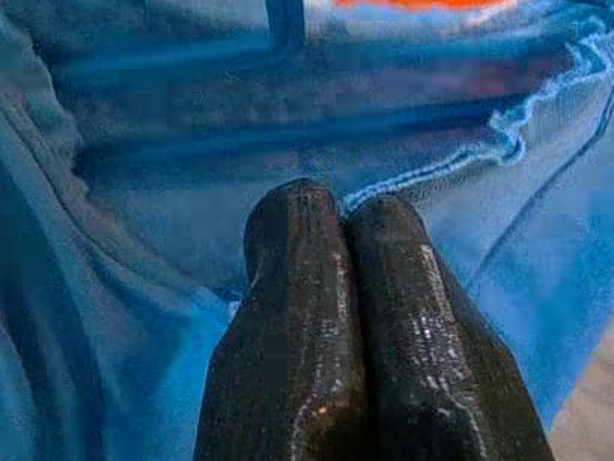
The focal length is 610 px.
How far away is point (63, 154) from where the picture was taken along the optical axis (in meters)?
0.151

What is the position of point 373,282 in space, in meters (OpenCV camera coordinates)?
(0.008, 0.006, 0.072)

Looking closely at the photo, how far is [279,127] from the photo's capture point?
0.543 ft

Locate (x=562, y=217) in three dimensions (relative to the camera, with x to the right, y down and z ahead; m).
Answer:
(0.066, -0.003, 0.160)

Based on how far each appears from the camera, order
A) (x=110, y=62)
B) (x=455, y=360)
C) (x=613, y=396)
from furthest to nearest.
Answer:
(x=613, y=396) > (x=110, y=62) > (x=455, y=360)

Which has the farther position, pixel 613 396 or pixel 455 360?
pixel 613 396

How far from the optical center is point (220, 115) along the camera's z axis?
16.0 centimetres

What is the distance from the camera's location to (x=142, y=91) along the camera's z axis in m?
0.150

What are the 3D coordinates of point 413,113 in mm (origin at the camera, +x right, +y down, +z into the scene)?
(29, -32, 168)

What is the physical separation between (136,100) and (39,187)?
0.107 feet

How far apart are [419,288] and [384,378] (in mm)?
12

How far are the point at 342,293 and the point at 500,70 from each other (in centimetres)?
11.9

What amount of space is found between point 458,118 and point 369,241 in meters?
0.101

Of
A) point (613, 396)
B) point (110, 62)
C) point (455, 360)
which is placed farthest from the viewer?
point (613, 396)

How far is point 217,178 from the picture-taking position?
17.0cm

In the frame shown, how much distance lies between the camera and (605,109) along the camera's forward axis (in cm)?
15.6

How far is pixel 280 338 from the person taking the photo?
6.1 cm

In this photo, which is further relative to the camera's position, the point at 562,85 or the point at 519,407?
the point at 562,85

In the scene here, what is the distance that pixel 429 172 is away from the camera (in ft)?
0.445

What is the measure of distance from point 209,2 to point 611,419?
936 millimetres

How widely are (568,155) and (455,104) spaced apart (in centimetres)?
3.2

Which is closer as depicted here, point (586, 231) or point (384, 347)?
point (384, 347)

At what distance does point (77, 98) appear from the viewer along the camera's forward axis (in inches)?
5.79
